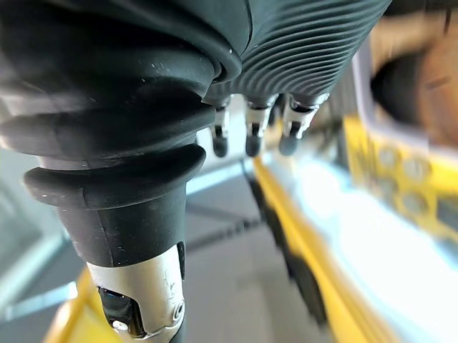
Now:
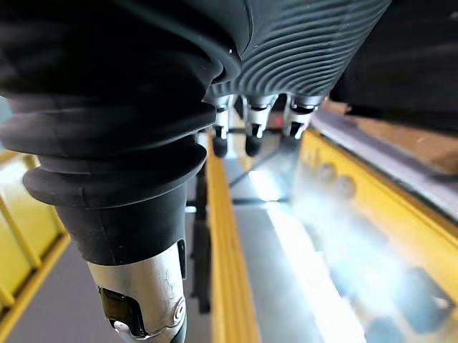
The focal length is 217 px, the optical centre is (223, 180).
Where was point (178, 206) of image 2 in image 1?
on the gripper
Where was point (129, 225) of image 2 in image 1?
on the gripper
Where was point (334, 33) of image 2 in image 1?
on the gripper
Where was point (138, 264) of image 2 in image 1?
on the gripper
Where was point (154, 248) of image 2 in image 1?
on the gripper
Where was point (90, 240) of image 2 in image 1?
on the gripper
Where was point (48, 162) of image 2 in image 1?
on the gripper
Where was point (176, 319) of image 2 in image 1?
on the gripper
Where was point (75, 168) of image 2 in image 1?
on the gripper
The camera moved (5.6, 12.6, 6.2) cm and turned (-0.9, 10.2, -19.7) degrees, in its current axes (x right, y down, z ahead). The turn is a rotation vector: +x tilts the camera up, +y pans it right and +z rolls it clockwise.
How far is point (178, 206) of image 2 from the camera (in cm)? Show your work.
In image 1: it moves with the camera, so can't triangulate
Estimated depth ≈ 7.4 cm
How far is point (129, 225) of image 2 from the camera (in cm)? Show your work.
In image 1: it moves with the camera, so can't triangulate
Estimated depth ≈ 6.5 cm
